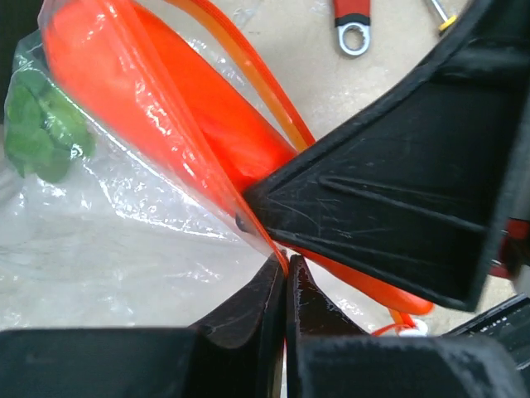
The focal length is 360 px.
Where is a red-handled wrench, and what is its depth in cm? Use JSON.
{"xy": [352, 22], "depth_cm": 32.0}
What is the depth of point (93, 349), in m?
0.031
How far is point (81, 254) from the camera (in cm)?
30.8
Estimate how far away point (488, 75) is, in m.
0.085
